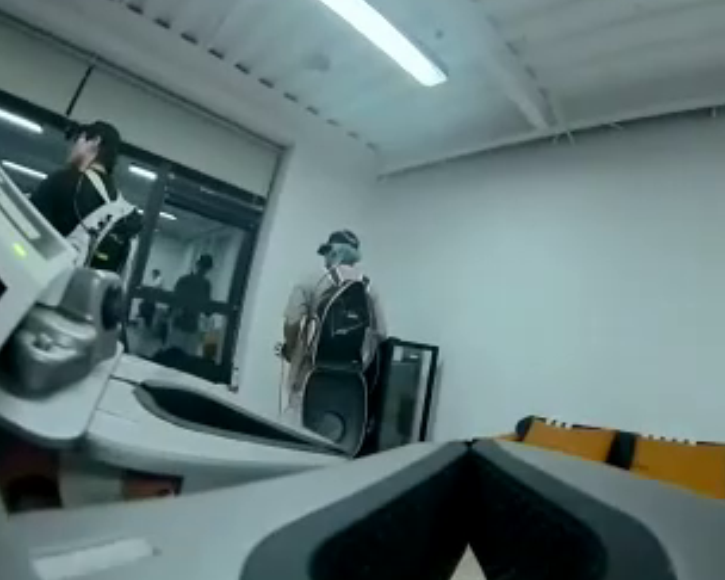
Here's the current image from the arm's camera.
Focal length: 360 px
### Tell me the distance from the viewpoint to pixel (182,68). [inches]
96.5 in

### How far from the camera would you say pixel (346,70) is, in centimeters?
253.9 cm

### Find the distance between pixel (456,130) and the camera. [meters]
2.795 m

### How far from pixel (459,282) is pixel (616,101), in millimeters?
1711 mm

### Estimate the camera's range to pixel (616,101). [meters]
1.732 m

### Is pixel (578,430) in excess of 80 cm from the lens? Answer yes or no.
Yes

